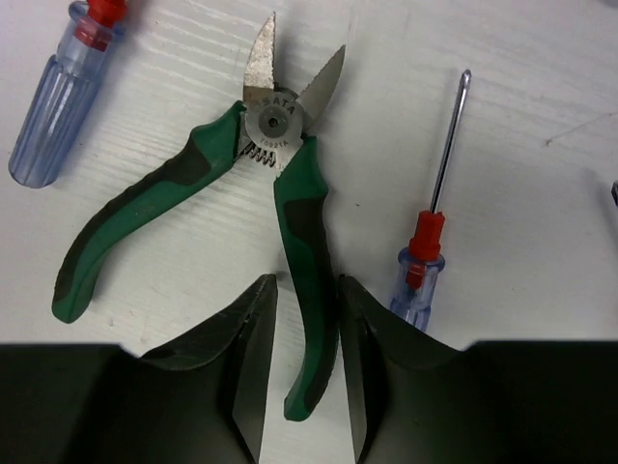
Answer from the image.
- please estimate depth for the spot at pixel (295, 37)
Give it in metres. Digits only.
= 0.114
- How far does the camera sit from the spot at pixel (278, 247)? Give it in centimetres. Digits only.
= 14.5
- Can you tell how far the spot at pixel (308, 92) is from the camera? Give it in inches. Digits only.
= 4.4
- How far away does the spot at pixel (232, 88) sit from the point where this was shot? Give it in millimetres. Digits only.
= 123
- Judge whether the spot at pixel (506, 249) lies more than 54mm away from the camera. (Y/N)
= Y
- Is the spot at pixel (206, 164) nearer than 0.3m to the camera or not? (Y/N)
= Y
